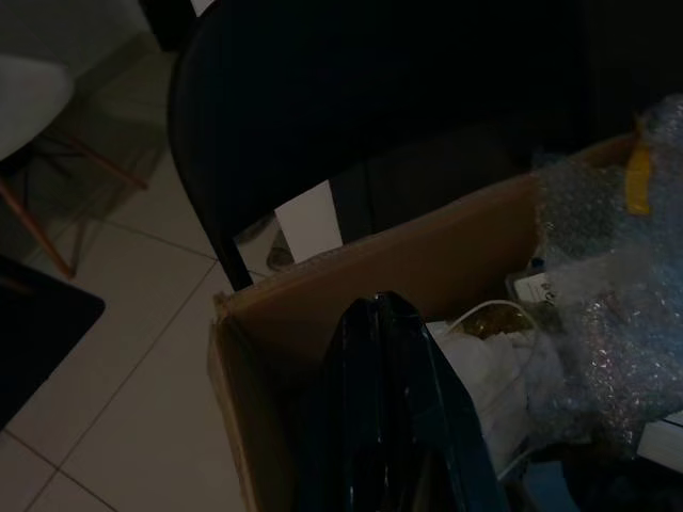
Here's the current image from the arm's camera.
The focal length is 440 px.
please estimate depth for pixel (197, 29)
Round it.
approximately 35 centimetres

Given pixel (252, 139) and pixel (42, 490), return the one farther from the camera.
pixel (42, 490)

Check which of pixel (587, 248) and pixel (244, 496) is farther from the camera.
pixel (587, 248)

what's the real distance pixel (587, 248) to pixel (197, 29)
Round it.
approximately 35 centimetres

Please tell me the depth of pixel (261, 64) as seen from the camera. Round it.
approximately 36 centimetres

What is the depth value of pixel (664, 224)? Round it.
approximately 32 centimetres

